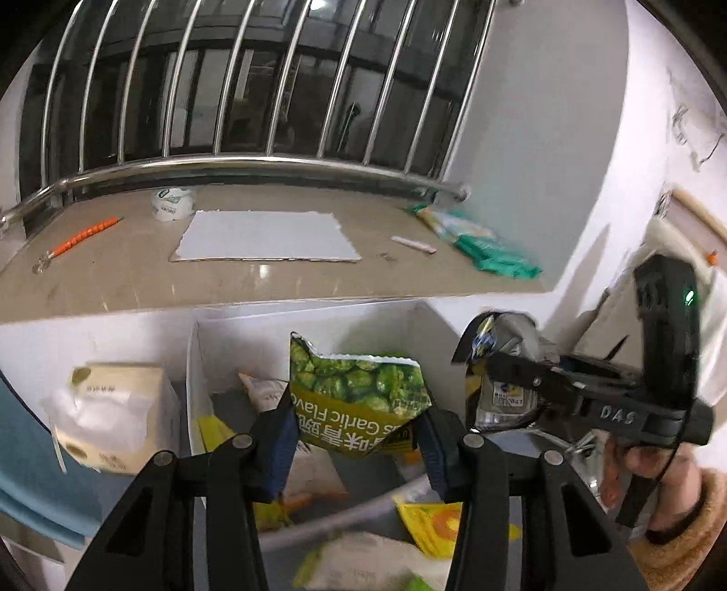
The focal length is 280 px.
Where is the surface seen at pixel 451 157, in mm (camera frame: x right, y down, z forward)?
(321, -543, 820)

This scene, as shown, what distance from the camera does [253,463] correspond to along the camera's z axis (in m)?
0.07

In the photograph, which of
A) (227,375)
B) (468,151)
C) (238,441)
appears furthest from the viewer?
(468,151)

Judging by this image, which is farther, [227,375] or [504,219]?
[504,219]

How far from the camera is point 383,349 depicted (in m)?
0.39

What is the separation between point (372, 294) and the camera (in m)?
0.35

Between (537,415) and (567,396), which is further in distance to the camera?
(537,415)

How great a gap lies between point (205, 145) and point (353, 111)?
38.2cm

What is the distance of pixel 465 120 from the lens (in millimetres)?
729

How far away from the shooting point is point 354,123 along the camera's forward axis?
0.61 metres

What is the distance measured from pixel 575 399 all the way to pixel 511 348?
0.213 ft

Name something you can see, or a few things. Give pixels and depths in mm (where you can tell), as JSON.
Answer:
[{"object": "green pea snack bag", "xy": [359, 396], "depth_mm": 93}, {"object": "window ledge", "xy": [136, 273]}, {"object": "pale packet", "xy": [268, 393], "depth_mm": 276}, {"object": "white-and-green bag", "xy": [364, 564]}, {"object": "white box", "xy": [200, 364]}, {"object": "yellow-and-orange packet", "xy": [432, 523], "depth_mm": 219}]

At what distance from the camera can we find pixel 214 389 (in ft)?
0.98

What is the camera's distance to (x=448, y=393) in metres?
0.34

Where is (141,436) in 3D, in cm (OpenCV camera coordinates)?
(-18.3, 10.2, 16.5)

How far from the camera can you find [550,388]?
13.2cm

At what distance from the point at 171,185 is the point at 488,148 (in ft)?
3.05

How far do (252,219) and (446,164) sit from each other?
0.71 metres
